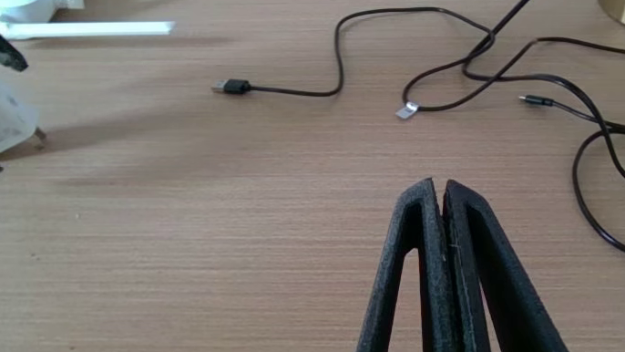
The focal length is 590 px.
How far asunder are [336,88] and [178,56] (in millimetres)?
151

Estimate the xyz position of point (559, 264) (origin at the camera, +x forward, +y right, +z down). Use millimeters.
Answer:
(348, 153, 54)

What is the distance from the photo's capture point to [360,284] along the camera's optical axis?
1.166 ft

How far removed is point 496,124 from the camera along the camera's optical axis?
0.443 m

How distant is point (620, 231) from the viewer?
0.360m

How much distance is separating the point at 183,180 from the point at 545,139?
267 mm

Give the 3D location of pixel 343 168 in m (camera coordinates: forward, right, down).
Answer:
(0.428, 0.022, -0.005)

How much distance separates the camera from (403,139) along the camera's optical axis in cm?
44.3

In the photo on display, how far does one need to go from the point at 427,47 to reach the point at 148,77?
241mm

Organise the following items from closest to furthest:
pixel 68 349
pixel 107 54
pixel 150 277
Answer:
pixel 68 349, pixel 150 277, pixel 107 54

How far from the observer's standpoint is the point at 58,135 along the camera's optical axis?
49.0 cm

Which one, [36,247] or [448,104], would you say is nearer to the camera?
[36,247]

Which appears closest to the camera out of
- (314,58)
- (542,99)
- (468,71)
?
(542,99)

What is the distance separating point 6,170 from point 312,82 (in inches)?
9.43

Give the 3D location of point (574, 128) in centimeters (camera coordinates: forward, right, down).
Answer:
(43.0, 19.8, -3.7)

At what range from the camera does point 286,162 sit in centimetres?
43.9

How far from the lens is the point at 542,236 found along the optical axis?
36.4cm

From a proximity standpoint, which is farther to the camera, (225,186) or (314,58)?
(314,58)

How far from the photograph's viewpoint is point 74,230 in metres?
0.416

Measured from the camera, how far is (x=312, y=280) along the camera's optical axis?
0.363 meters

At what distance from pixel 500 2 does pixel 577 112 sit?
0.563 ft

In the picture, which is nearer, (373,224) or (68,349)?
(68,349)

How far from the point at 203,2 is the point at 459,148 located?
0.318 m
